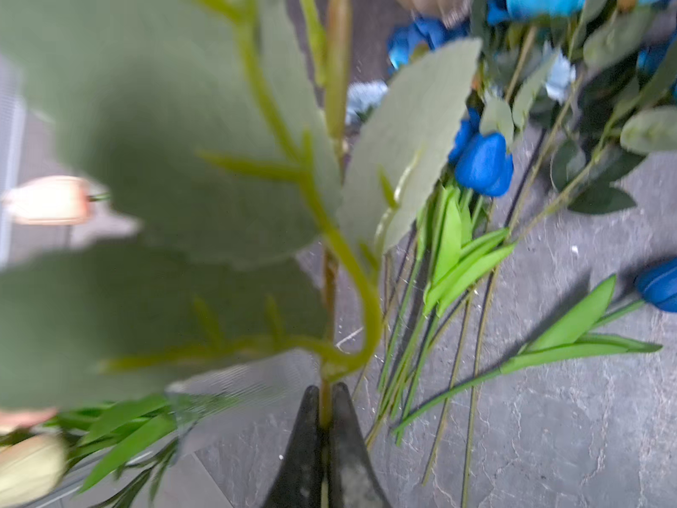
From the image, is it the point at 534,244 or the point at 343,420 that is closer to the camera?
the point at 343,420

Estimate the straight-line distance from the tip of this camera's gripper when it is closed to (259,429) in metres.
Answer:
0.466

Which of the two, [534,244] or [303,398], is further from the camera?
[534,244]

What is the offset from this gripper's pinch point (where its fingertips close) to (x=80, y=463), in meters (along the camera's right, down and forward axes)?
(-0.183, 0.096, 0.106)

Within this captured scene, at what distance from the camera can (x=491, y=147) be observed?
23.1cm

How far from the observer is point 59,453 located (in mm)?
181

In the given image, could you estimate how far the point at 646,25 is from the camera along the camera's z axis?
0.212 meters

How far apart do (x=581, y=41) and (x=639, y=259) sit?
0.178m

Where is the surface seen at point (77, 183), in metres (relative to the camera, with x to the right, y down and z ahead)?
(-0.194, -0.049, 0.200)

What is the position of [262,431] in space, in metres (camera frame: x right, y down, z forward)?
(-0.128, 0.275, 0.477)

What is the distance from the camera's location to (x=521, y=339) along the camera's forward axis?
0.950 ft

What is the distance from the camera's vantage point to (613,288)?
247mm

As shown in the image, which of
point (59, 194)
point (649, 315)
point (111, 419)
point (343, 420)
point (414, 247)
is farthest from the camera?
point (414, 247)

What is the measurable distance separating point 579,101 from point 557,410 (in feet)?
0.869

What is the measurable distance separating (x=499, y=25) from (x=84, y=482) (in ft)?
1.518

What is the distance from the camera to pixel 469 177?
0.241 m

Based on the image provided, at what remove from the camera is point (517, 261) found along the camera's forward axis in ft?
0.956

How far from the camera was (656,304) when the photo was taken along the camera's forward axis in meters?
0.226

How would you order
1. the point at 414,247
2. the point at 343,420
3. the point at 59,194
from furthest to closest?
1. the point at 414,247
2. the point at 59,194
3. the point at 343,420

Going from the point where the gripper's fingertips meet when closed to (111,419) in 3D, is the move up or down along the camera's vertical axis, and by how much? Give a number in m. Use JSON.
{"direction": "down", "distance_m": 0.075}

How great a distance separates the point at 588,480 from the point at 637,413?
6.9 cm

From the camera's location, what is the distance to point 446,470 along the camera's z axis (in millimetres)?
324

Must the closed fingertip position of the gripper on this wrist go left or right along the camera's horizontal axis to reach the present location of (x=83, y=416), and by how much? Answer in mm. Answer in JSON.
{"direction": "left", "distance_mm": 187}

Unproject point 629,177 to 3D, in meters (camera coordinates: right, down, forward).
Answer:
(0.246, -0.061, 0.249)

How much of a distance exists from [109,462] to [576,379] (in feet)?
1.290

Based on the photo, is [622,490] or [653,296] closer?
[653,296]

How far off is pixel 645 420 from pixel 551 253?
13.8 cm
